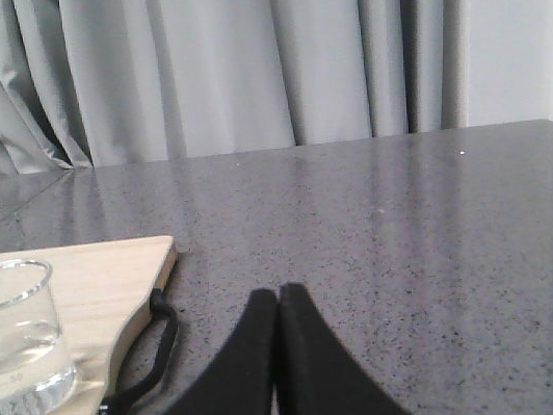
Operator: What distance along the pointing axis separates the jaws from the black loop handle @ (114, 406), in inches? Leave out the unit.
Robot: 3.5
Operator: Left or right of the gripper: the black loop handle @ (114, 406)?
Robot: left
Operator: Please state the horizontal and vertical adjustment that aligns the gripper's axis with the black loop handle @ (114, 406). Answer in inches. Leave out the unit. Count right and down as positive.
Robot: (-3.1, 4.3)
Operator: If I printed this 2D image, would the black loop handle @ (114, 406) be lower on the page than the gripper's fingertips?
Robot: yes
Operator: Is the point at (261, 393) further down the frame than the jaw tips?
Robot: yes
